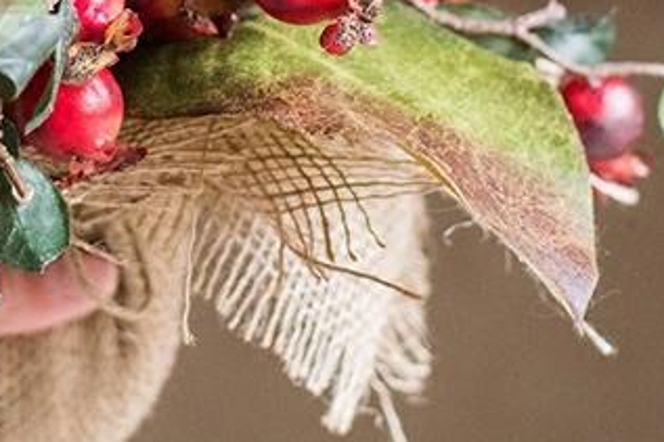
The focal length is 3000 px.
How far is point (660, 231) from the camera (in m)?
1.085
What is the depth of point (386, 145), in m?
0.637
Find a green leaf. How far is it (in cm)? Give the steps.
Pixel: (407, 112)
Opposite edges: (135, 53), (591, 191)
Size in the image = √((591 - 135)² + (191 - 53)²) = 476 px
Physical size ≈ 10.1 cm
Depth = focal length × physical size / size in the image = 3000 × 10.1 / 476 = 63.7 cm
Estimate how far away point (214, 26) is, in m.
0.650
